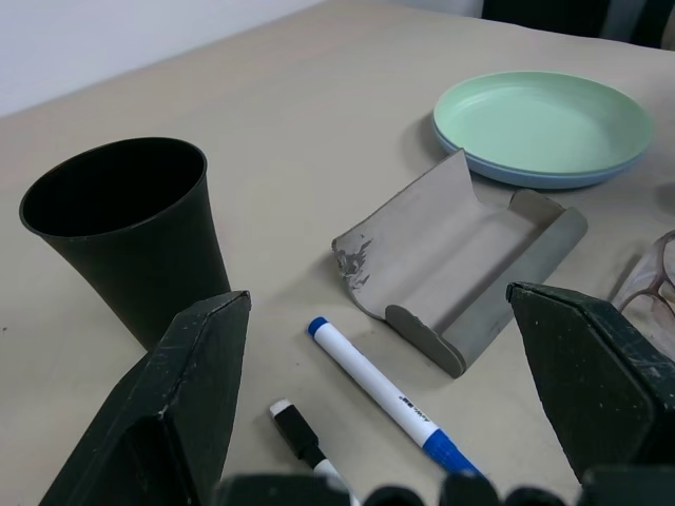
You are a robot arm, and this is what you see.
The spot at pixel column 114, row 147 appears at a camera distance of 8 in.
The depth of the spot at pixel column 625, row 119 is 15 in.
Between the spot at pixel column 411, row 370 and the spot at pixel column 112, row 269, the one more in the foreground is the spot at pixel column 112, row 269.
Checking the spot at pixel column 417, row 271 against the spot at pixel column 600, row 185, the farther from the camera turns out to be the spot at pixel column 600, row 185.
